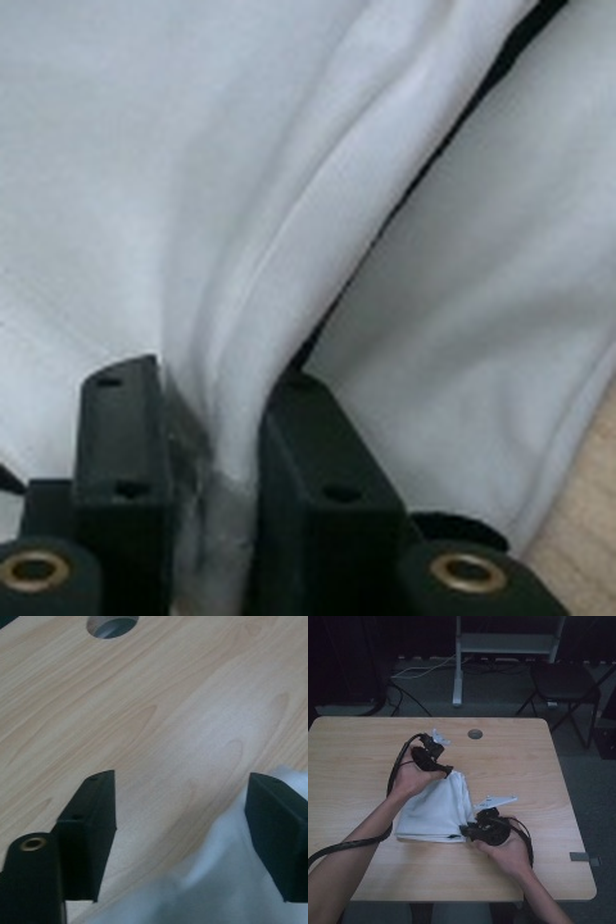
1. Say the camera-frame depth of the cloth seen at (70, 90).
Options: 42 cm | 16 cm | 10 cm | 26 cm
16 cm
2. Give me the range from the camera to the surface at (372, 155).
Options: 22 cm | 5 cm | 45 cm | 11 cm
11 cm
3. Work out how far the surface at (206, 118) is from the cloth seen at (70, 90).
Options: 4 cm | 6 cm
4 cm
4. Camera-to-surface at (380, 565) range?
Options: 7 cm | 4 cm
7 cm
